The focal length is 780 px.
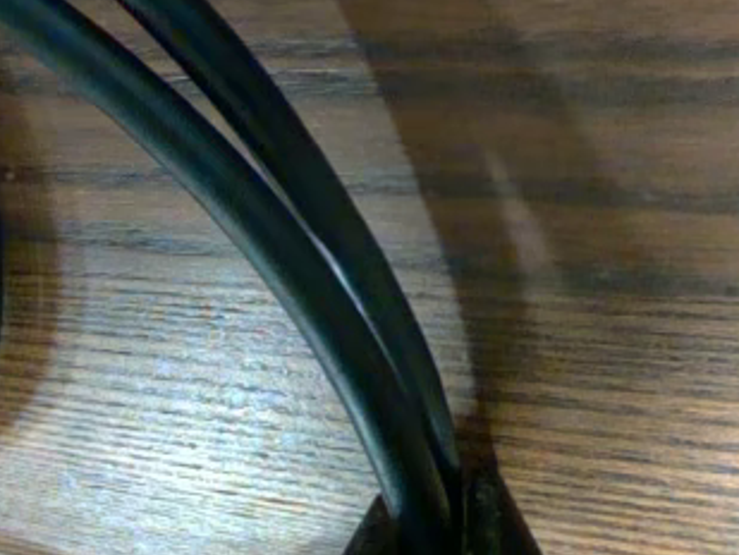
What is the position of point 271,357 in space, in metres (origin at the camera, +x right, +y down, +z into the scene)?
(-0.012, 0.010, 0.101)

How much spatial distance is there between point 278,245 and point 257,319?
2.4cm

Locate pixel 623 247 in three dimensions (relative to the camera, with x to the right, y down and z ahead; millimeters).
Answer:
(25, -3, 75)

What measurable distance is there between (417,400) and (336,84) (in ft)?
0.114

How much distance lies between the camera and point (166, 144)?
0.075 meters

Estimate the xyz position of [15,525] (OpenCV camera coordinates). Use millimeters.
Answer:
(-63, 45, 145)

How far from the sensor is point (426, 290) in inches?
3.43

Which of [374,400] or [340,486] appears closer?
[374,400]

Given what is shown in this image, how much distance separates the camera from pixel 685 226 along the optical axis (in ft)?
0.236

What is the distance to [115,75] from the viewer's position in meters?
0.075

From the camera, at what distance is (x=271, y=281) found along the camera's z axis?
78mm

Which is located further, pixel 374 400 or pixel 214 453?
pixel 214 453

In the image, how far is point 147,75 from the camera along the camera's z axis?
0.249ft

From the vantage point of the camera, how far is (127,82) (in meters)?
0.075

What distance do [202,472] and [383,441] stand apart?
0.045 metres

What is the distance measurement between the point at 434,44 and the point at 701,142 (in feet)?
0.088

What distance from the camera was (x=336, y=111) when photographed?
0.267 ft

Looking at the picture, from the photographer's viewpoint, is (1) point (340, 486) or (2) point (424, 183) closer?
(2) point (424, 183)

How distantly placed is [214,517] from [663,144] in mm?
87

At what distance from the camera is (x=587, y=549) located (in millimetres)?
95
